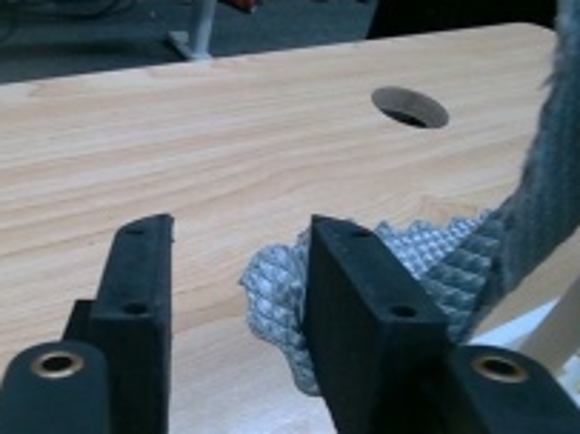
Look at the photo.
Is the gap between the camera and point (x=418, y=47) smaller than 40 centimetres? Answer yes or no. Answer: No.
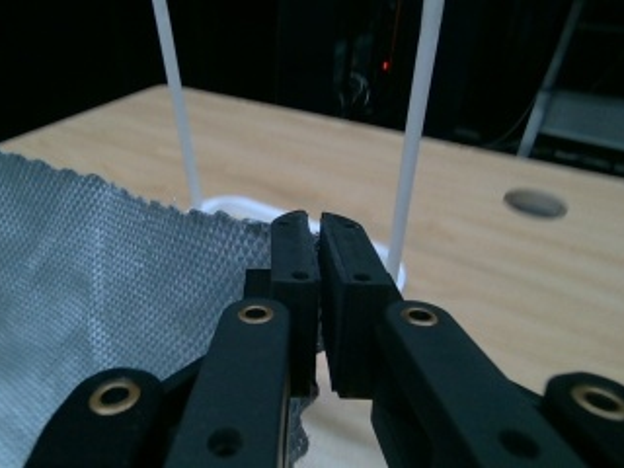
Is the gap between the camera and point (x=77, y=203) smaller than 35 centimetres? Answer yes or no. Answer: Yes.
